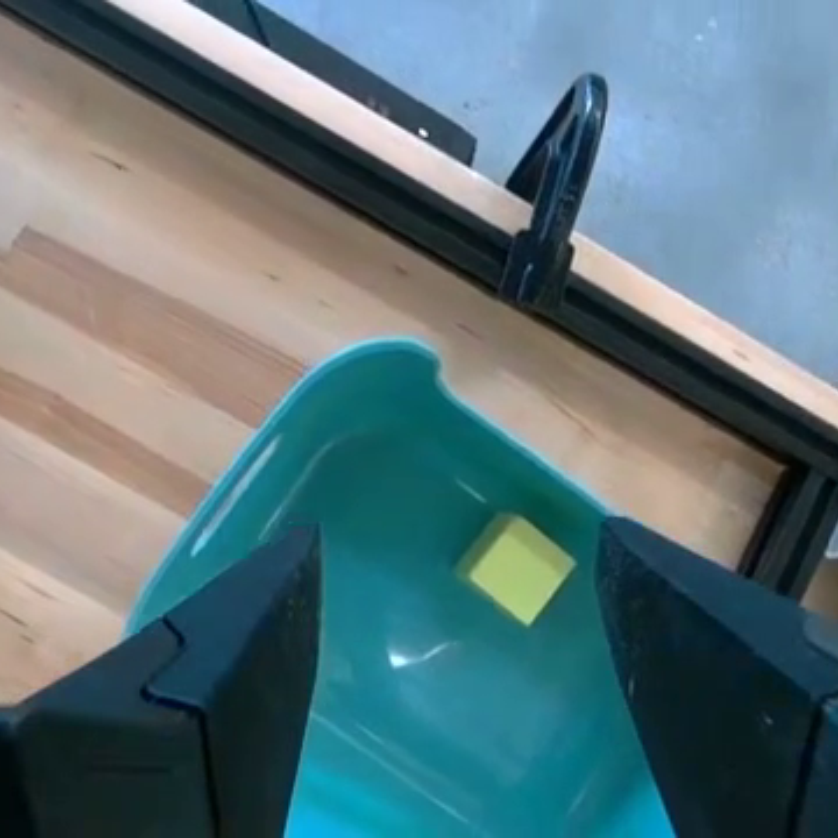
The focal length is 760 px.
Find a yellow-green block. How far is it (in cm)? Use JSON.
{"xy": [517, 566], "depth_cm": 27.9}
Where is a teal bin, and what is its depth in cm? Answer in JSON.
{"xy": [471, 732], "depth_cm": 30.7}
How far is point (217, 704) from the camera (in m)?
0.06
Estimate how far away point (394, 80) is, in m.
1.21
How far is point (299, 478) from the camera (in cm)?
30.2
